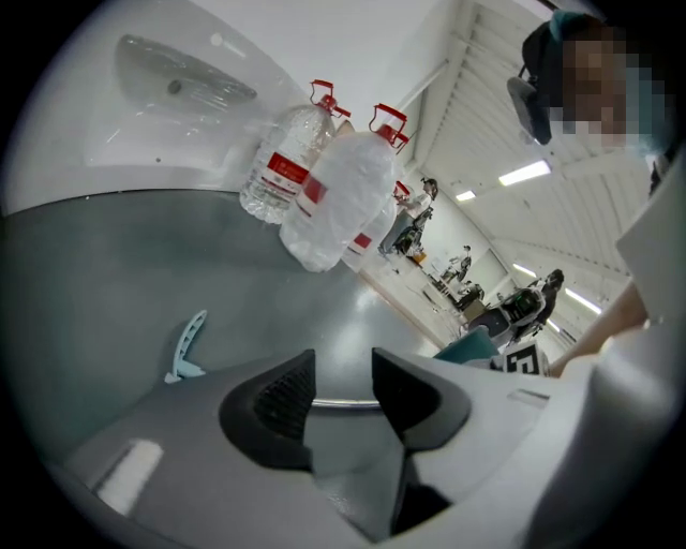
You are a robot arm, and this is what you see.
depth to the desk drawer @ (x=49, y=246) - Not in frame
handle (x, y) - (x=343, y=404)
